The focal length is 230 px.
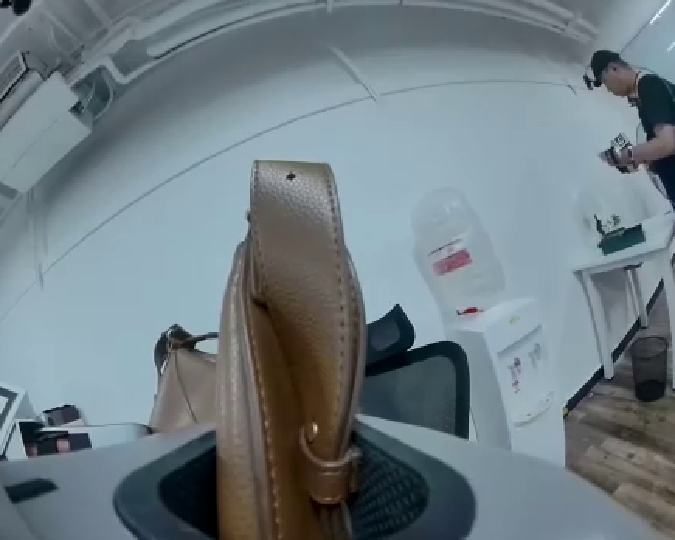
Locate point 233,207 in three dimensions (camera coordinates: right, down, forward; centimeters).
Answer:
(-50.7, -32.8, 109.1)

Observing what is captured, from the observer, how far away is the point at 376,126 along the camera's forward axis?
1269 millimetres

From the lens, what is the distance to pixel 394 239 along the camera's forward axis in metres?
1.121

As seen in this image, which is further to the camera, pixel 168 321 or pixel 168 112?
pixel 168 112

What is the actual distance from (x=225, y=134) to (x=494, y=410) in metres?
1.878

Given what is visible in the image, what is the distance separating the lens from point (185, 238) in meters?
1.034

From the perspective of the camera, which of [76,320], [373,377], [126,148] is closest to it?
[373,377]

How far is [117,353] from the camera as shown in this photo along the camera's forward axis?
0.852 m

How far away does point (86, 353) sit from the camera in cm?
82.1

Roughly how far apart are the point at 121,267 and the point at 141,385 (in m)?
0.664

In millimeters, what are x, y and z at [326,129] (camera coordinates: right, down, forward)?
(-38, -783, 1240)

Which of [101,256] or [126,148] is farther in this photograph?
[126,148]

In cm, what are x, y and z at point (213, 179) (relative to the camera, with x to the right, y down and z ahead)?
(-64.2, -50.8, 112.2)

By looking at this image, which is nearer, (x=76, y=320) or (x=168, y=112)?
(x=76, y=320)

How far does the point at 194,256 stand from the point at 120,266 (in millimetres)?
497

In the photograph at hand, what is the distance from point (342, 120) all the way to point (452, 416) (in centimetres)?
144.8

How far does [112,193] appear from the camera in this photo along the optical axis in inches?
41.93

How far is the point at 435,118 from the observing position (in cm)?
132.3

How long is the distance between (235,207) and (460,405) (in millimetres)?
1200

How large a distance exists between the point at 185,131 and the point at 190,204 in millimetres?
567

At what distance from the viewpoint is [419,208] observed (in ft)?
3.209

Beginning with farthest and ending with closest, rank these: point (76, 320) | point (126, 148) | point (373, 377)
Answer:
point (126, 148) → point (76, 320) → point (373, 377)

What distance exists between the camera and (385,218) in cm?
114.2
